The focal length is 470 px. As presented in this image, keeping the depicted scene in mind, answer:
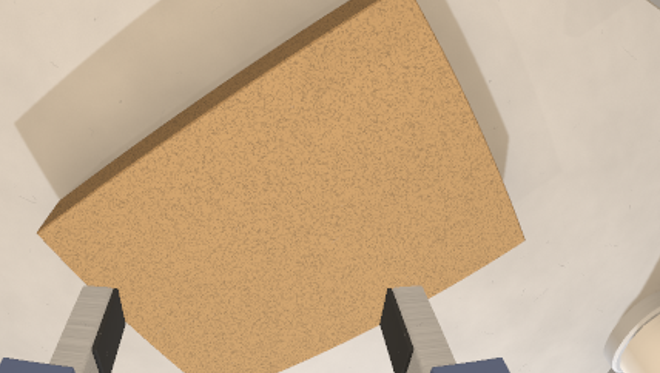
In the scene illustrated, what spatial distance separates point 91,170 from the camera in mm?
231

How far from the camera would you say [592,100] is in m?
0.26

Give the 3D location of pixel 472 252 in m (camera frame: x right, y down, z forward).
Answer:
(0.078, 0.036, 0.246)

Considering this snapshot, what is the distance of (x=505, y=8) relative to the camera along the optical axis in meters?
0.22

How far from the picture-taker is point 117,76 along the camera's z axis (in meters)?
0.21

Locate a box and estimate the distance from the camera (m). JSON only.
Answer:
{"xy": [295, 199], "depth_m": 0.215}

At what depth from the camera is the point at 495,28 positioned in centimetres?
22.8

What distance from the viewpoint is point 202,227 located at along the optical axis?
0.706 ft

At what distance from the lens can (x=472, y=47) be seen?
0.23 metres

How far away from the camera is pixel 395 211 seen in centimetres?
22.6
